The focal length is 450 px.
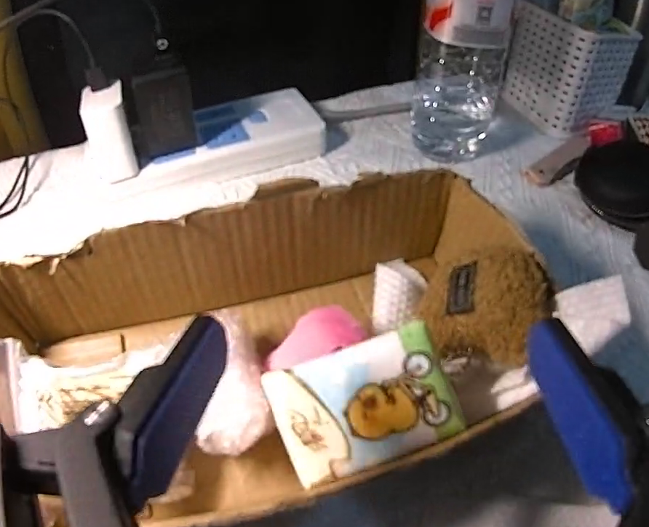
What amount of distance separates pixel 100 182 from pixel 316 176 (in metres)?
0.162

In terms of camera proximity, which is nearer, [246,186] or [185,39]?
[246,186]

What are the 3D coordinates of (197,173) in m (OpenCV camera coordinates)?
(-0.092, -0.062, 0.306)

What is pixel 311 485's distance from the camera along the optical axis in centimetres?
14.1

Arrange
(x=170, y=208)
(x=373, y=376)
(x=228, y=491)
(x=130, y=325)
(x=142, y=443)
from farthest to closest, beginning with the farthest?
(x=170, y=208), (x=130, y=325), (x=228, y=491), (x=373, y=376), (x=142, y=443)

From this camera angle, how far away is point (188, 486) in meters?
0.177

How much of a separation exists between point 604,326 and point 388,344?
0.084 meters

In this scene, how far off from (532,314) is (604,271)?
148 millimetres

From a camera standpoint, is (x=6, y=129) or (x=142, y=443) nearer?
(x=142, y=443)

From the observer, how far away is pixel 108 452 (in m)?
0.072

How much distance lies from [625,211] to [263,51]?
0.713 meters

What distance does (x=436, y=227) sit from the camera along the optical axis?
25.7 centimetres

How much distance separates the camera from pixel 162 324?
0.781 ft

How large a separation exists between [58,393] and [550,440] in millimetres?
234

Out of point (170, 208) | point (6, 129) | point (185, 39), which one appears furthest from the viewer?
point (185, 39)

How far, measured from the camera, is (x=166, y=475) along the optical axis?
0.269 ft

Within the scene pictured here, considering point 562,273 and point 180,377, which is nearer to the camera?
point 180,377

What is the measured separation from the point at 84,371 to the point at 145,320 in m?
0.067

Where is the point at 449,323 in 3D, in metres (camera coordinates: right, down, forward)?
(0.056, 0.028, 0.197)

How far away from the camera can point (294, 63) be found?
83.4 cm

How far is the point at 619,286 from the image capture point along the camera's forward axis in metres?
0.156

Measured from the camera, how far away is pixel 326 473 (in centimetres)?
14.2

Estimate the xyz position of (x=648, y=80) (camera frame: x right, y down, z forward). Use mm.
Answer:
(363, -197, 371)
